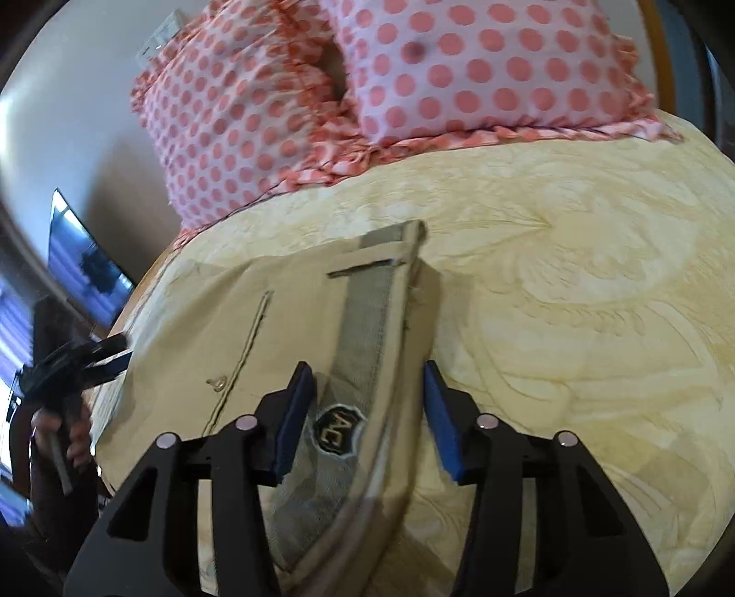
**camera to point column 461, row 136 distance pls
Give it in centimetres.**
26.7

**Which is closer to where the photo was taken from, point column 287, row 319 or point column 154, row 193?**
point column 287, row 319

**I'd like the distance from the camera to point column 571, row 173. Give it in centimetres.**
16.4

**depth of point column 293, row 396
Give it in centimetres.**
9.7

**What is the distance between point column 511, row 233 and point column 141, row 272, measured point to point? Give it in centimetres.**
131.0

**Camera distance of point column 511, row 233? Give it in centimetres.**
15.3

